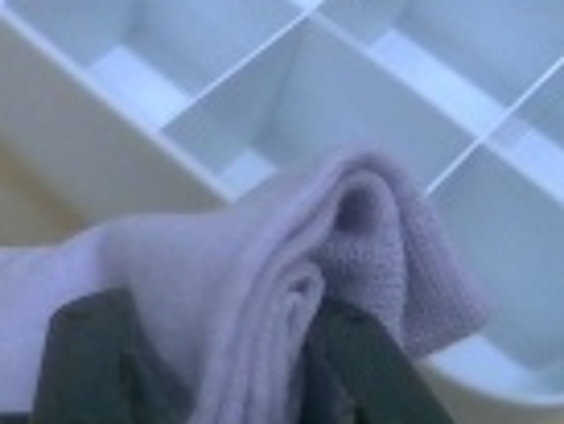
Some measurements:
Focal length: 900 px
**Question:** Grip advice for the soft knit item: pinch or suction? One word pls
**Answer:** Pinch

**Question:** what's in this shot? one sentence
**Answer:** Dark gripper fingers are at a folded pale purple knit item, with a white compartmented organizer behind it.

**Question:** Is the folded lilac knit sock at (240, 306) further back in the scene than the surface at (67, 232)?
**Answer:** No

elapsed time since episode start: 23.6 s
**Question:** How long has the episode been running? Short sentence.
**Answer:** The episode has been running for 23.6 s.

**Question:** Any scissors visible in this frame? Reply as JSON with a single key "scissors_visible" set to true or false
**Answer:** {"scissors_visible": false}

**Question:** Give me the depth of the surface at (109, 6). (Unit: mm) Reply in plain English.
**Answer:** 298mm from the camera.

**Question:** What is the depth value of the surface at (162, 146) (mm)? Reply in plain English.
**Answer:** I'd estimate 207mm.

